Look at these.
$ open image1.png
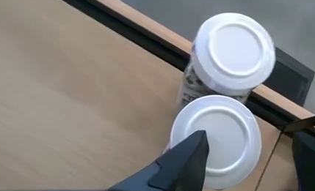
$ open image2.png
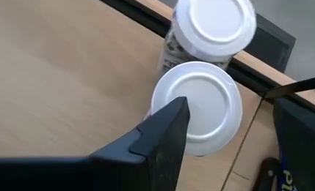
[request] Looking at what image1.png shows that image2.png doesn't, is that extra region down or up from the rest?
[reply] up
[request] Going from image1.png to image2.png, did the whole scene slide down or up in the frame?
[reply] up
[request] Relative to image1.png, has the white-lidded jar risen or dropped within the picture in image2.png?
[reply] risen
